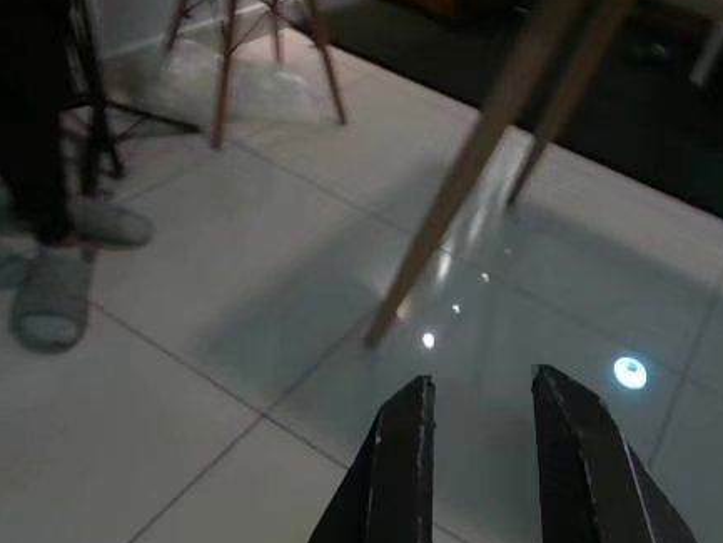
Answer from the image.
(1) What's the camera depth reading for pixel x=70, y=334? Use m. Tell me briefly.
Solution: Close to 1.090 m.
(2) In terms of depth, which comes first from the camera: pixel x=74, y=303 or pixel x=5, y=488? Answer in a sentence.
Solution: The closer one is pixel x=5, y=488.
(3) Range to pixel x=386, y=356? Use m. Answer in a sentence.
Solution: The depth is 1.134 m.
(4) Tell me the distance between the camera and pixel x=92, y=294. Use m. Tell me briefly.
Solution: Around 1.170 m.
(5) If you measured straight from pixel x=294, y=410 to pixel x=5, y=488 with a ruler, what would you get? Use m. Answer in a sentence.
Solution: The distance is about 0.380 m.
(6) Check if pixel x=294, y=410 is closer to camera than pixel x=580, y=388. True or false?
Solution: false
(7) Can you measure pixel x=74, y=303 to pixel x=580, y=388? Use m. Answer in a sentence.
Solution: That's roughly 1.113 m.
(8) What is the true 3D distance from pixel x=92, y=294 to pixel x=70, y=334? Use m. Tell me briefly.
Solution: About 0.099 m.
